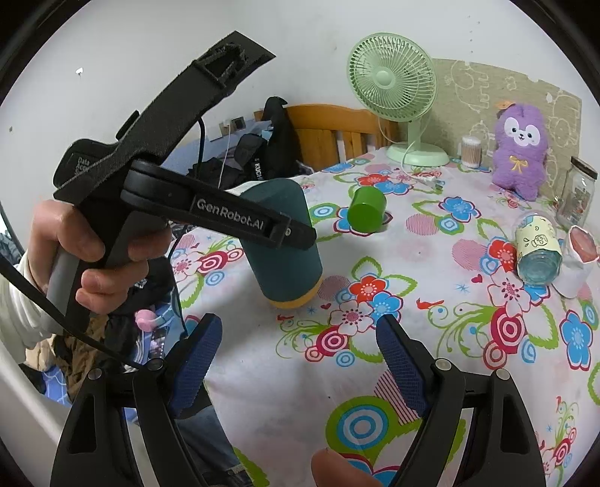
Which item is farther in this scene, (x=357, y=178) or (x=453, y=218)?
(x=357, y=178)

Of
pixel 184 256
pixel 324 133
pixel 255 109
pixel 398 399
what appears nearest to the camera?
pixel 398 399

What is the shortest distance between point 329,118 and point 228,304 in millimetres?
815

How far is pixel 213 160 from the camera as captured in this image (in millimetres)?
1147

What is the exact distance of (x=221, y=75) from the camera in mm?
77

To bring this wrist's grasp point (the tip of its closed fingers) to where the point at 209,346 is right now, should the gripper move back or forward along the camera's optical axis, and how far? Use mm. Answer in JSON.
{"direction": "back", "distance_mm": 31}

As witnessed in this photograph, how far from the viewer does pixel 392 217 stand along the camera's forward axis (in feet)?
1.067

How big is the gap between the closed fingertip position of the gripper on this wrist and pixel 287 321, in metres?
0.101

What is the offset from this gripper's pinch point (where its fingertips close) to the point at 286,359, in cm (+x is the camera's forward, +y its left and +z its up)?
(6.4, 1.2, -5.6)

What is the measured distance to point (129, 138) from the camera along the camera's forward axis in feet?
0.213

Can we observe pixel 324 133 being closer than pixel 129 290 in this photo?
No

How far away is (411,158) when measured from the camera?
0.471 m

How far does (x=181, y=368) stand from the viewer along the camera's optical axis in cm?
7.0

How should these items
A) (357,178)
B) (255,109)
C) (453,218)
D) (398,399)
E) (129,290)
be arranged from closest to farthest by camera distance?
(398,399) → (453,218) → (357,178) → (129,290) → (255,109)

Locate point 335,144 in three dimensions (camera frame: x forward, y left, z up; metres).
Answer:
(0.874, -0.155, 0.466)

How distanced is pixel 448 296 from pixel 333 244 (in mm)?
161

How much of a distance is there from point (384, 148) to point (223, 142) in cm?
99.3

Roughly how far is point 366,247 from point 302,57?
0.919 meters

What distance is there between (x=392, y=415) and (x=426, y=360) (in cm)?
10.4

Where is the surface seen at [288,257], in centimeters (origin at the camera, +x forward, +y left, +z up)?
(17.6, 0.8, -0.1)

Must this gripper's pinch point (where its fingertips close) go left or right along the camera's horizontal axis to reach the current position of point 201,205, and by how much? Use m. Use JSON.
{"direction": "left", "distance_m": 0.040}

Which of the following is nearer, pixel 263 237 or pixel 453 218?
pixel 263 237

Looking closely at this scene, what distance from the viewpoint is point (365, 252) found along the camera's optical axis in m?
0.281

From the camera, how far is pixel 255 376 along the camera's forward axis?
184 mm

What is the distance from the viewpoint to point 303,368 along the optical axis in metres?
0.184

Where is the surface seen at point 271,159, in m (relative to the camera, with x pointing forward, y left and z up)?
(0.966, 0.122, 0.432)

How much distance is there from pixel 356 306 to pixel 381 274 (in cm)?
5.1
